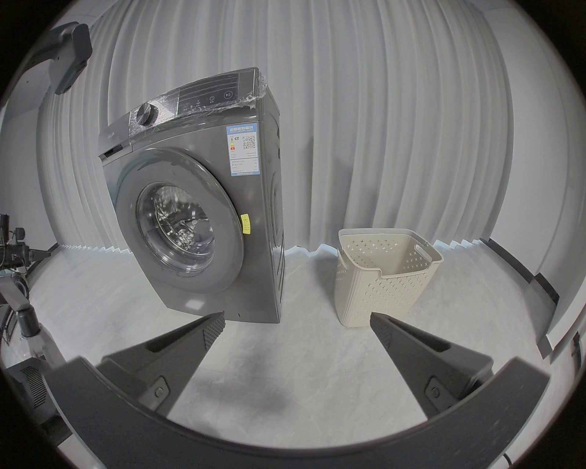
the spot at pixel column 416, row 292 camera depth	50 cm
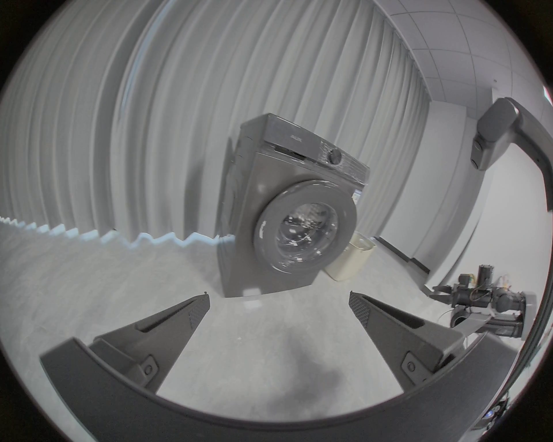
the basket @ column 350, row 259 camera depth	101 cm
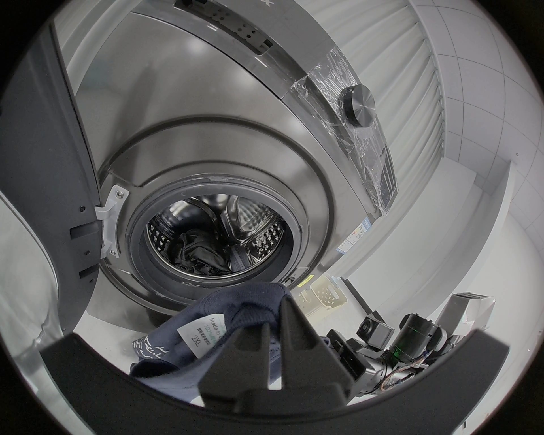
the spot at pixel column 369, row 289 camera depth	192 cm
